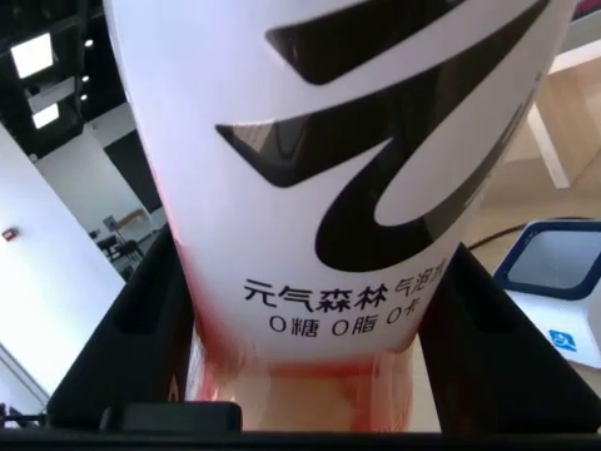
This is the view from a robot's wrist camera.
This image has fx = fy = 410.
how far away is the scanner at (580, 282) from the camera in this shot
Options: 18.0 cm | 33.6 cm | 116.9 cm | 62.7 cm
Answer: 33.6 cm
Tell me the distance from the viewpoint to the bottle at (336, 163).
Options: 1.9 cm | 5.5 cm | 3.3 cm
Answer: 5.5 cm
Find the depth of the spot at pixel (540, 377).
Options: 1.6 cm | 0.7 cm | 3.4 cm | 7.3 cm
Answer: 7.3 cm
